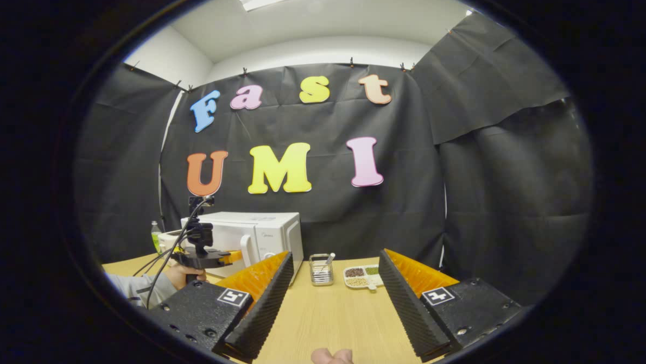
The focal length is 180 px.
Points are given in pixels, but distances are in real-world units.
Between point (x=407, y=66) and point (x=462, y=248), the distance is 1.550 m.
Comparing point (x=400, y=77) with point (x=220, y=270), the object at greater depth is point (x=400, y=77).
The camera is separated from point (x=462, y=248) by 0.640 m.
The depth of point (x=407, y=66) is 1.021 m.
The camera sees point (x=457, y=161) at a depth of 0.707 m.
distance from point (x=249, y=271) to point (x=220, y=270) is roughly 0.596 m
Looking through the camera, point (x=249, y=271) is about 0.103 m away.
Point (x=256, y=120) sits 0.969 m from the camera.
